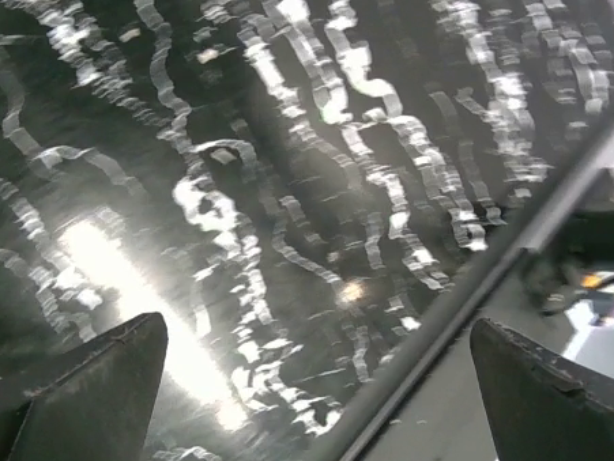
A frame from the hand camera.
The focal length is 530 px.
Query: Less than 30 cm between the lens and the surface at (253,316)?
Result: no
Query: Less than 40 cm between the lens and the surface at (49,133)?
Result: yes
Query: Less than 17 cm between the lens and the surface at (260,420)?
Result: no
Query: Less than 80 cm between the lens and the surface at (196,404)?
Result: yes
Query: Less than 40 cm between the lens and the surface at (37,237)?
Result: yes
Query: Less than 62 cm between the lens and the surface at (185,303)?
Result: yes
